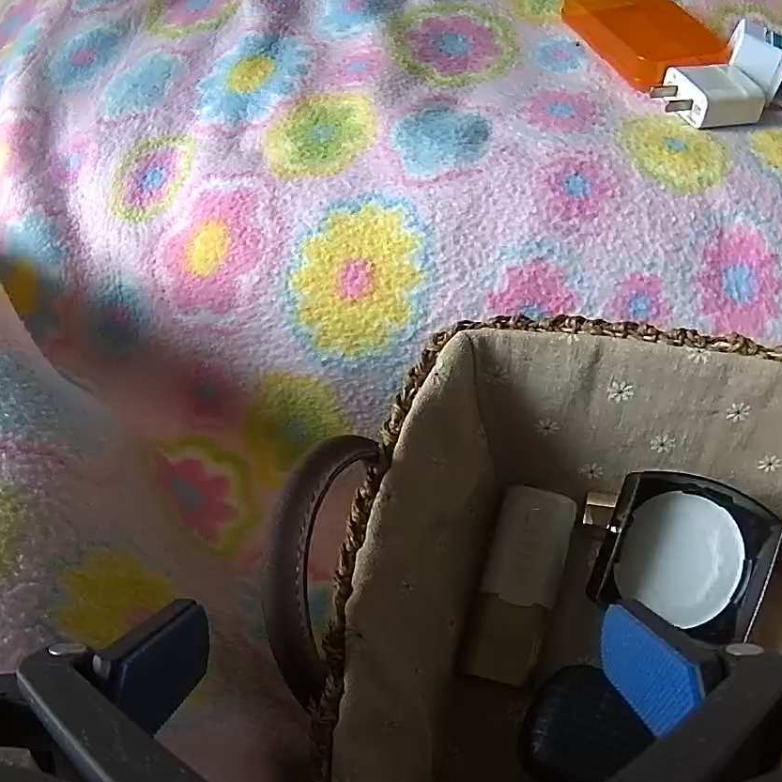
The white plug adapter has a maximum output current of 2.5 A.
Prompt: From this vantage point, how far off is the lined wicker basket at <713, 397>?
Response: 236 millimeters

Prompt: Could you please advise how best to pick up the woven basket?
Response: Lift it by its handle.

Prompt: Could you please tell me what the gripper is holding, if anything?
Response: The gripper does not appear to be holding anything.

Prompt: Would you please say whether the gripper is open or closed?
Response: The gripper is open.

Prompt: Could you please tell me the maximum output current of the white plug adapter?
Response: 2.5 A

